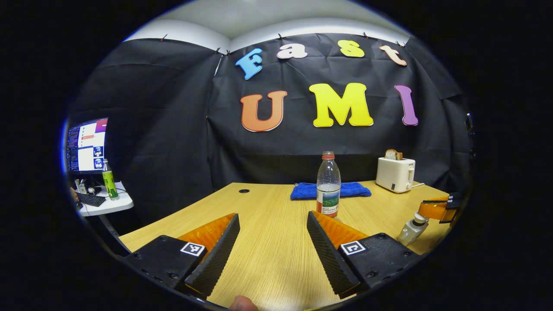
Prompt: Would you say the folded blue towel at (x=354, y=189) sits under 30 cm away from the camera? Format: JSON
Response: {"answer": false}

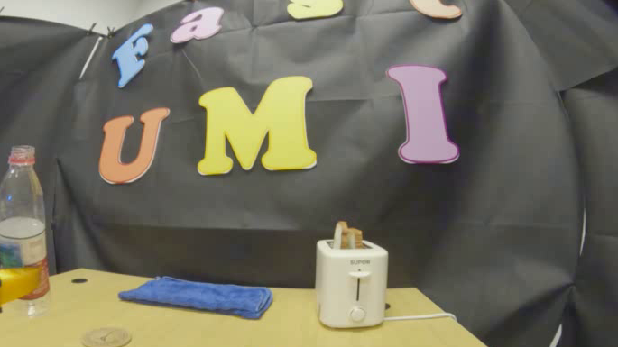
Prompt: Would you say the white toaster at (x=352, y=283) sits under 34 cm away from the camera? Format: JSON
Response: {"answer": false}

